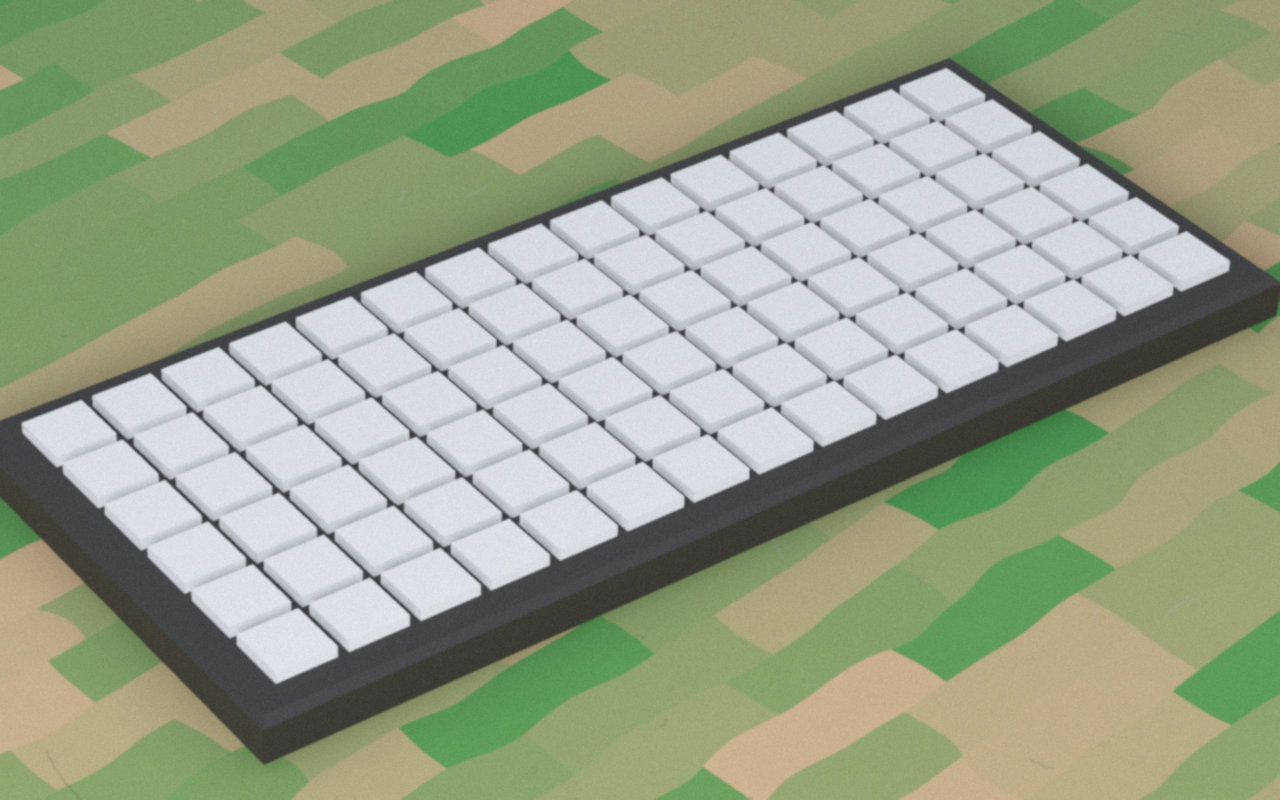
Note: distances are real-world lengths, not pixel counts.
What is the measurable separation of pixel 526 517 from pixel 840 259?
0.437 ft

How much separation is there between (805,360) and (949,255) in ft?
0.207

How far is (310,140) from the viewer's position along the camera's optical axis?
1.107 meters

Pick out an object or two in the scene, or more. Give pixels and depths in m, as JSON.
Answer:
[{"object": "keyboard", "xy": [608, 398], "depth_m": 0.987}]

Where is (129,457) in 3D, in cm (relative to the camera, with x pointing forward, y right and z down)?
(96.4, -11.9, 1.3)

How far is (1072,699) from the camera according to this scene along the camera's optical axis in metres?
0.928

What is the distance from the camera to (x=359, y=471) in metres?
0.967

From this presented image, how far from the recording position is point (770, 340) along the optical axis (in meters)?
1.008

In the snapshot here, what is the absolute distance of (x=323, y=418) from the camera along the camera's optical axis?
3.210 feet

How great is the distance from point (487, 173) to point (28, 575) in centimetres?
20.0

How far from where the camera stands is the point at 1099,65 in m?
1.148

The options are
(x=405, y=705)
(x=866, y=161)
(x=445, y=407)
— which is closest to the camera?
(x=405, y=705)

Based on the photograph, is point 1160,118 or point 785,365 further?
point 1160,118

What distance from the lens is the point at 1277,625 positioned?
3.121 feet

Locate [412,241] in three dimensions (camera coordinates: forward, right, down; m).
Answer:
(1.070, -0.059, -0.041)

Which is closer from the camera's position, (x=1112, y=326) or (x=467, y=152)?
(x=1112, y=326)

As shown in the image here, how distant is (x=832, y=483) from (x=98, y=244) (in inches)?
8.44

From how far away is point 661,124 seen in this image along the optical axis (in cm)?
111.8
